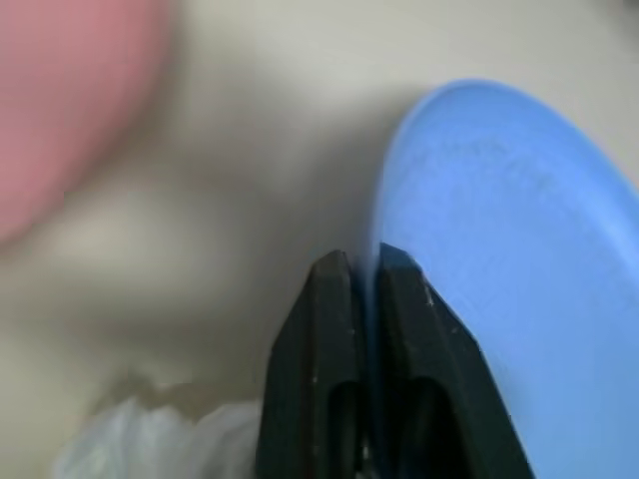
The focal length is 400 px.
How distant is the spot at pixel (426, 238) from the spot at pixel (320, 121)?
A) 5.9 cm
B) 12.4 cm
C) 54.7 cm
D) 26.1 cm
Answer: A) 5.9 cm
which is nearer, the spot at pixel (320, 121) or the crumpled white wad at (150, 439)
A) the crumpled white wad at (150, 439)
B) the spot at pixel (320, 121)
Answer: A) the crumpled white wad at (150, 439)
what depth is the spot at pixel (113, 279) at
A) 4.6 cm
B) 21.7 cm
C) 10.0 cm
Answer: C) 10.0 cm
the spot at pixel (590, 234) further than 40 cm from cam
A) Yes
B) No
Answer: B) No
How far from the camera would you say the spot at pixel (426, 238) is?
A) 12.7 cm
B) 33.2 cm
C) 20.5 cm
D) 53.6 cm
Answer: A) 12.7 cm
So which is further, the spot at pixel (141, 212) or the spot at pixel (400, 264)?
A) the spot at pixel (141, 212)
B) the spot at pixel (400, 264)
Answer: A) the spot at pixel (141, 212)
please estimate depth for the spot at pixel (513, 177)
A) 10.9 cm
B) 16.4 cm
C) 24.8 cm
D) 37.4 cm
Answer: B) 16.4 cm
